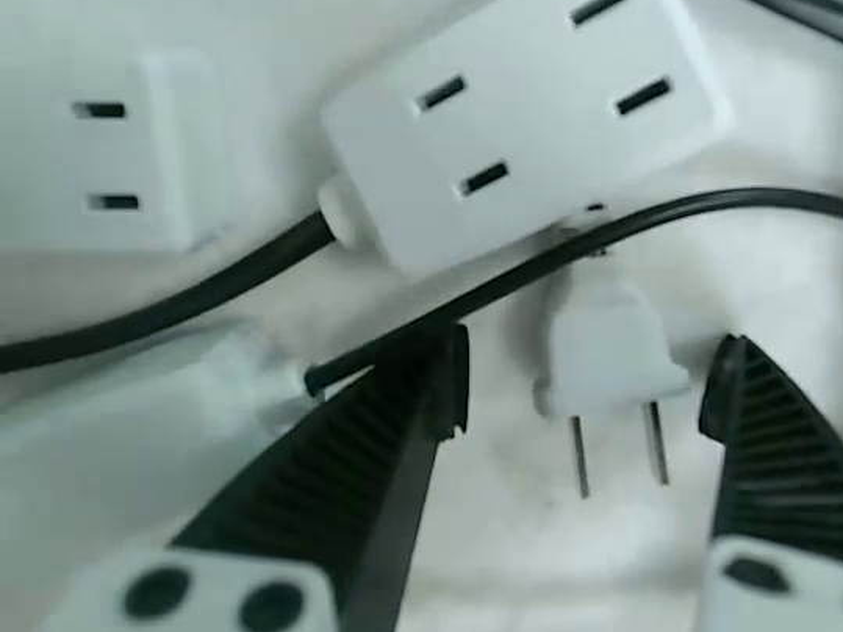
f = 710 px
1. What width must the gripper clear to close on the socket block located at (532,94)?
3.0 cm
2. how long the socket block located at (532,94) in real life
5.1 cm
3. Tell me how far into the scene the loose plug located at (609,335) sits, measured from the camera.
11.3 cm
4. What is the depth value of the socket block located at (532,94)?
9.5 cm
